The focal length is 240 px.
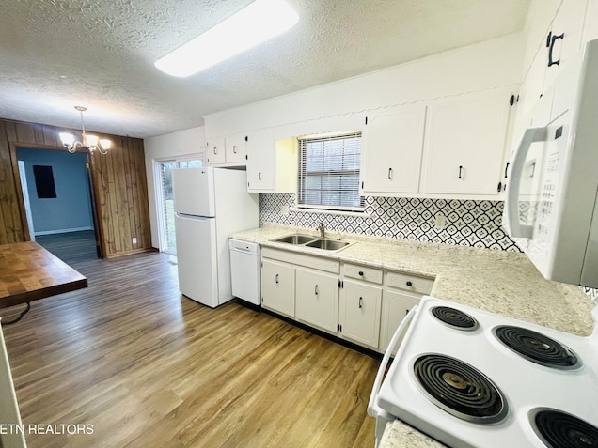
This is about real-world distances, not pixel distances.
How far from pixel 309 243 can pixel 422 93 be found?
1.71m

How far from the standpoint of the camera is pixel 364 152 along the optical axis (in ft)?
7.32

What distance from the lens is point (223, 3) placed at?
1372 mm

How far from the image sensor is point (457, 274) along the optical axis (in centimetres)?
164

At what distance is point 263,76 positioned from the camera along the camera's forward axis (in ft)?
7.42

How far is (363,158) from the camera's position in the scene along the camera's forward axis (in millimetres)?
2245

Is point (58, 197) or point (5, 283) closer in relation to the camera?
point (5, 283)

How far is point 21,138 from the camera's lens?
391cm

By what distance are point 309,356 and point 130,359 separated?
1549mm

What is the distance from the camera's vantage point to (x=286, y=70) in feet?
7.07

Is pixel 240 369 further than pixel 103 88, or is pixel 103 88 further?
pixel 103 88

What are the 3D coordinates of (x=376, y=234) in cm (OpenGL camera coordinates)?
(80, -11, -253)

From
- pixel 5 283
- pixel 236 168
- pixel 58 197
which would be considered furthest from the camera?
pixel 58 197

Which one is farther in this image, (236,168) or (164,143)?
(164,143)

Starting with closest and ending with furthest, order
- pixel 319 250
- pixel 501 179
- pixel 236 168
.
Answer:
1. pixel 501 179
2. pixel 319 250
3. pixel 236 168

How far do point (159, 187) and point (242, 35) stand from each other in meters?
4.60

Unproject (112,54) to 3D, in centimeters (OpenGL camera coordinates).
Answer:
(-142, 130, -187)

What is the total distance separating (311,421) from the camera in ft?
5.17

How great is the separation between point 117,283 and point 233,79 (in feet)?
11.3

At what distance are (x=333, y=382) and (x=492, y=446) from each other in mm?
1553

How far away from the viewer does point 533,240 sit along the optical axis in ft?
2.15

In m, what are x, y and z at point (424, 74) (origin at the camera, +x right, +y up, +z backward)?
(1.00, 1.19, -1.94)

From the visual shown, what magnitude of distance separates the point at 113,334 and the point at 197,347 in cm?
94
